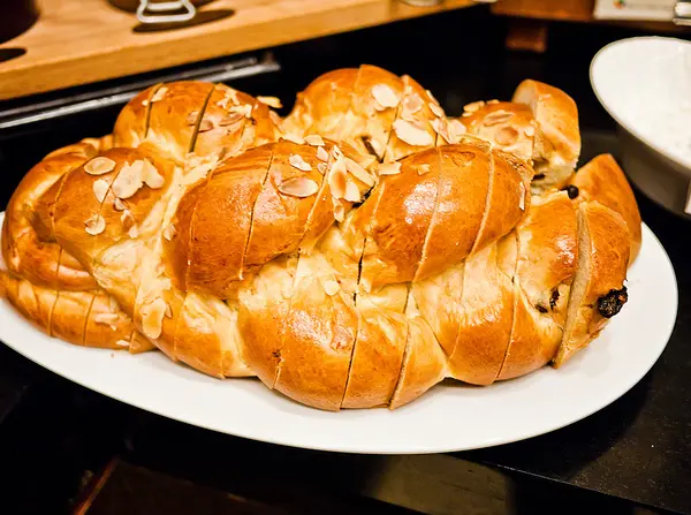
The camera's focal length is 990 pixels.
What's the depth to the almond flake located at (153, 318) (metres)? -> 0.473 meters
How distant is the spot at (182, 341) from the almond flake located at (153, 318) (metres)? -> 0.018 meters
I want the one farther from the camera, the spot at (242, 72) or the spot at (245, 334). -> The spot at (242, 72)
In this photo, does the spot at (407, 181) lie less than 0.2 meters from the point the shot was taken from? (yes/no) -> No
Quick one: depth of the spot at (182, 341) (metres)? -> 0.471 meters
